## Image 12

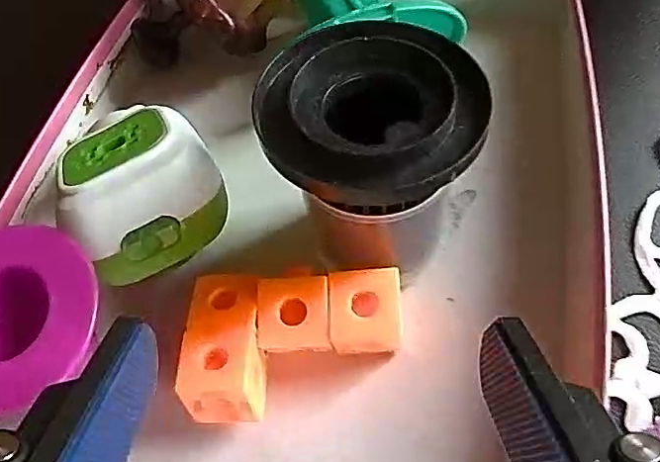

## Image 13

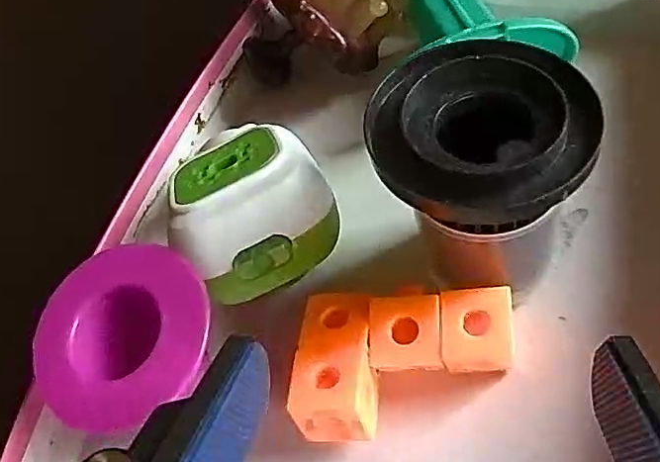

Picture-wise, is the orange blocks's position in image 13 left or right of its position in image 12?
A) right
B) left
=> A) right
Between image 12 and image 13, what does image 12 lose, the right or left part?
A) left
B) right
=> A) left
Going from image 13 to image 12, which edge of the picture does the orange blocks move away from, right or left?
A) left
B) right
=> B) right
